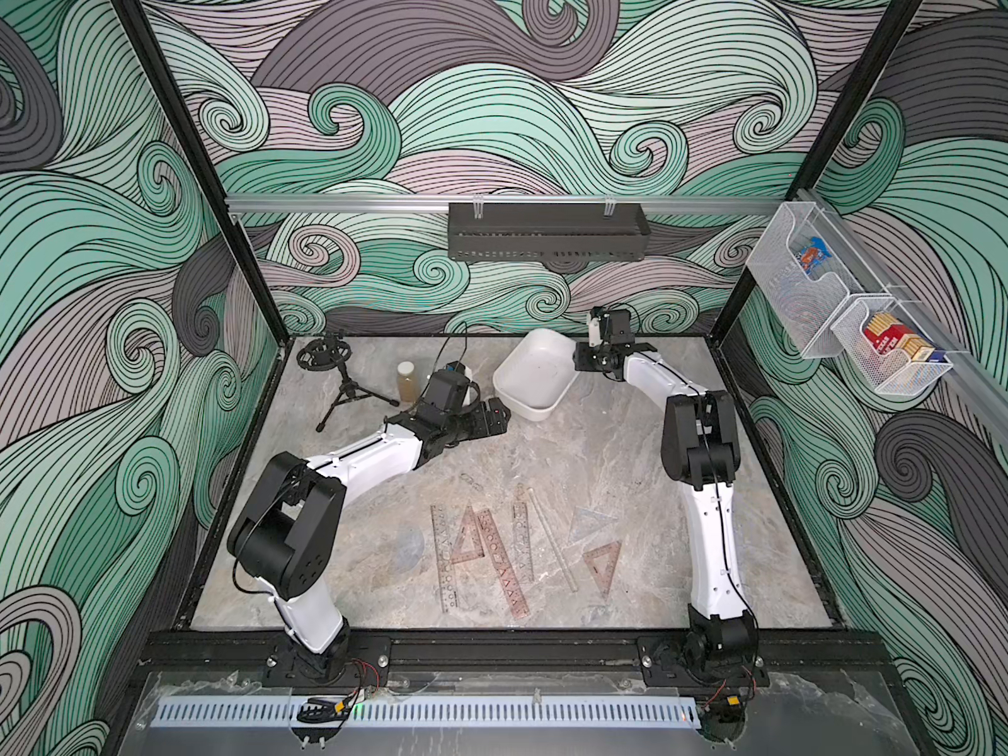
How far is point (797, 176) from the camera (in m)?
0.934
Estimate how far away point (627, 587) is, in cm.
83.0
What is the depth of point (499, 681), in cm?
73.3
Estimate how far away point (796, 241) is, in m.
0.942
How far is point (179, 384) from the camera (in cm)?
85.6
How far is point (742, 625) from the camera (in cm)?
66.3
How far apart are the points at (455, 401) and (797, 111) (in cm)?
82.8
